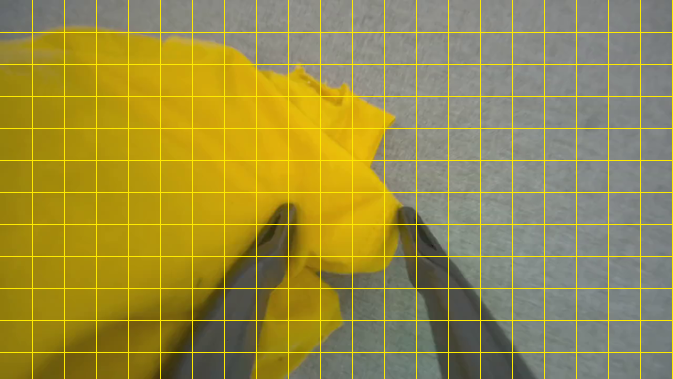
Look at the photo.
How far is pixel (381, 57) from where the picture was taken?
Somewhere near 0.116 metres.

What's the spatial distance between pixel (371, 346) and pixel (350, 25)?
About 0.142 metres, straight-line.

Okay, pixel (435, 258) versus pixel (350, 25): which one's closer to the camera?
Pixel (435, 258), by the look of it.

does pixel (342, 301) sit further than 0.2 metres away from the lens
Nope.

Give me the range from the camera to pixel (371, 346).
It's roughly 0.108 metres from the lens.

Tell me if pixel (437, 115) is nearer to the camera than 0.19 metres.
Yep.

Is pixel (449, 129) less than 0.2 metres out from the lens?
Yep.

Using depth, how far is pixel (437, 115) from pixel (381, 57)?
approx 0.036 metres

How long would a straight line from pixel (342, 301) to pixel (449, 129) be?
About 0.086 metres, straight-line.

